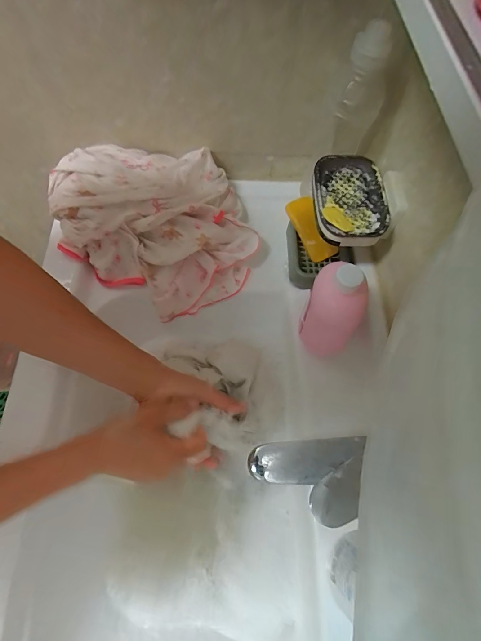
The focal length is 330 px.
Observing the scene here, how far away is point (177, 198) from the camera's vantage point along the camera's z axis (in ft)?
1.497

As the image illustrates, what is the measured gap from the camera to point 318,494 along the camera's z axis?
0.862ft

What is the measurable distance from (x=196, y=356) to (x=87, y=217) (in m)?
0.251

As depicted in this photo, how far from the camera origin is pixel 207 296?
0.509 meters

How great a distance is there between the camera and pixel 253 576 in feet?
1.399

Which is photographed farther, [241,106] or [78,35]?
[241,106]

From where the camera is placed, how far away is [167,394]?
413 millimetres

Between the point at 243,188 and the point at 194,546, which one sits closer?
the point at 194,546

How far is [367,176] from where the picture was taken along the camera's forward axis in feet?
1.476

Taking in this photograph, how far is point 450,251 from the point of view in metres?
0.341

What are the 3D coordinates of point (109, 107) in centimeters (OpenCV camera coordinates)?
(-17.6, -28.7, 44.7)

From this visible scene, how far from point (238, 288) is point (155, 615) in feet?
1.435

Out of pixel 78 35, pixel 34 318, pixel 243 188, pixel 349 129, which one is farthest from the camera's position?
pixel 243 188

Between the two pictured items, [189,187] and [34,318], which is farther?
[189,187]

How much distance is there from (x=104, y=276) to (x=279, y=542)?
0.437 metres

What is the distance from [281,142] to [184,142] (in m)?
0.149

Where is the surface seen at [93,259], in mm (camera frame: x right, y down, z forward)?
(-209, -86, 470)

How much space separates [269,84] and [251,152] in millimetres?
106

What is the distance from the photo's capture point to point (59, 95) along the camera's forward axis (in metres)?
0.424

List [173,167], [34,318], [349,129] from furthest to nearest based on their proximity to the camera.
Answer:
[173,167]
[349,129]
[34,318]

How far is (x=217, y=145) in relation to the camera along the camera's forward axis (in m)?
0.498

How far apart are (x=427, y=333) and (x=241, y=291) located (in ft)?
0.855

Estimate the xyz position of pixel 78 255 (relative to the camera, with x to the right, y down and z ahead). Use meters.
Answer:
(-0.232, -0.093, 0.476)
